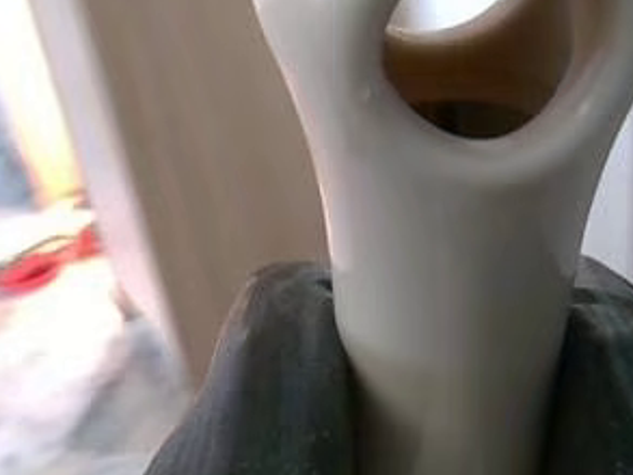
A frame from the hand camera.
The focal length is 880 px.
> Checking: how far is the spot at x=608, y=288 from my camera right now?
Around 8.4 centimetres.
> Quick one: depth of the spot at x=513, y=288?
6.8 centimetres, roughly.
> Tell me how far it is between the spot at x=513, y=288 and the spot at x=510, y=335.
The distance is about 0.5 centimetres.
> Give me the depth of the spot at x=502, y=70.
About 7.3 centimetres from the camera.
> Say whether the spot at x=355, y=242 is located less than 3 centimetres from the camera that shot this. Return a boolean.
False
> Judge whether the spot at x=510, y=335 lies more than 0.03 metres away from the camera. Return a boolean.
True
